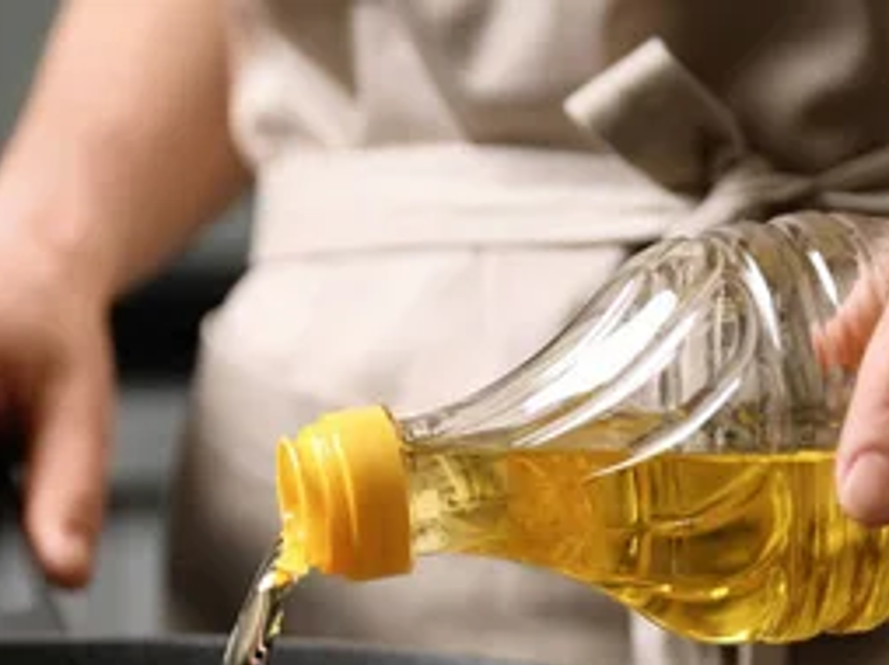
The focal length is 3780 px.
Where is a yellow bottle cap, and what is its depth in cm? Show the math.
Location: (344, 495)
Endpoints: (337, 414), (355, 579)
Size in pixels = √((355 − 337)² + (579 − 414)²) = 166 px
True size ≈ 3.1 cm
Depth = focal length × true size ÷ size in pixels = 3780 × 3.1 ÷ 166 = 70.6 cm
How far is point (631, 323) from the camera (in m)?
0.773
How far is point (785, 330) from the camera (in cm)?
76.9
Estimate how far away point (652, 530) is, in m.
0.767
